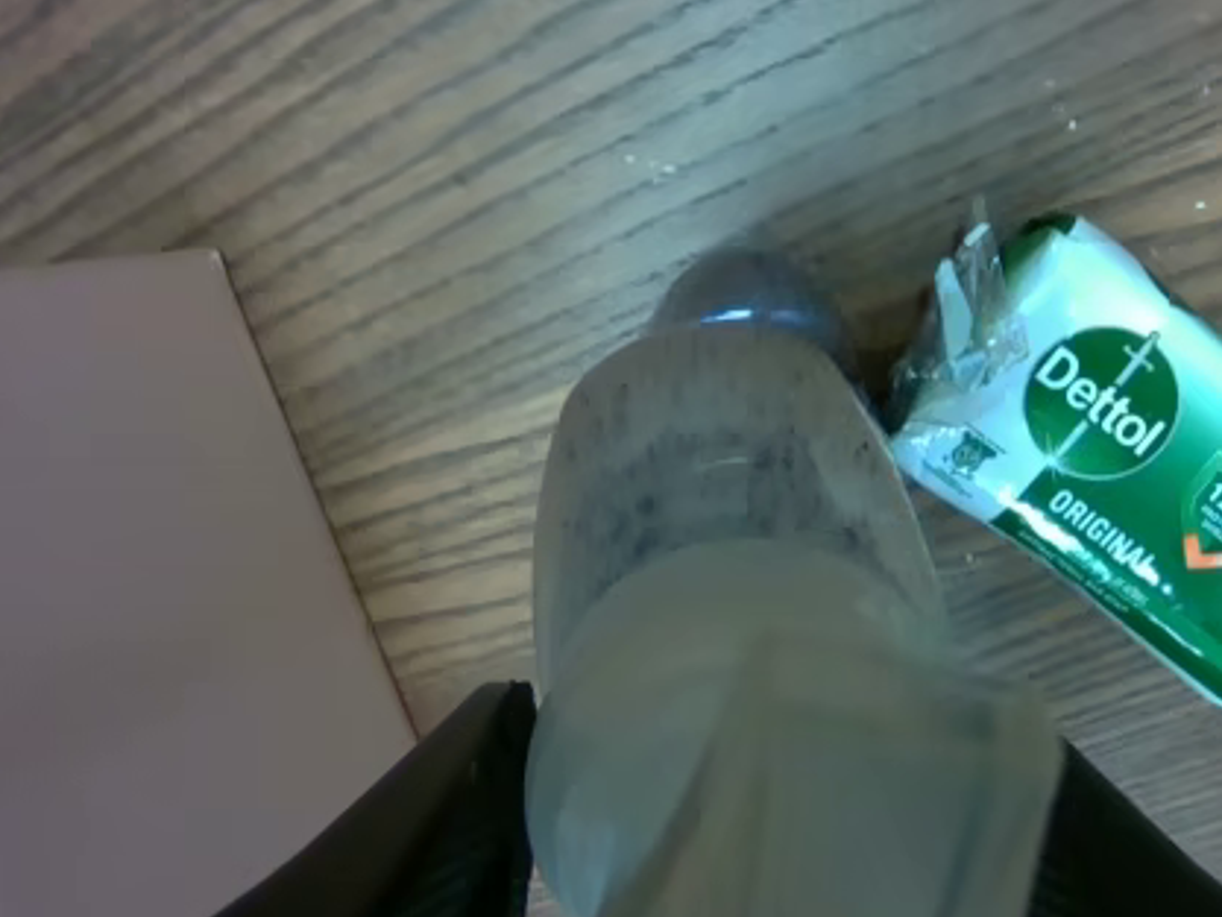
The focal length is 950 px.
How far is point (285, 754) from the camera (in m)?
0.18
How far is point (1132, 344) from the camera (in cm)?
16.8
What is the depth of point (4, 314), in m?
0.15
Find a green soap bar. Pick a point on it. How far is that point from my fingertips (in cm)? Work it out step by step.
Where the fingertips would meet: pixel (736, 743), depth ~ 9.5 cm
Green soap bar: pixel (1158, 470), depth ~ 17.2 cm
Ahead = object depth - fingertip depth = 17.2 - 9.5 = 7.7 cm
Right of the fingertips ~ 7.6 cm
Down from the fingertips ~ -2.1 cm
Straight-line distance = sqrt(ahead**2 + right**2 + down**2) = sqrt(7.7**2 + 7.6**2 + (-2.1)**2) = 11.0 cm
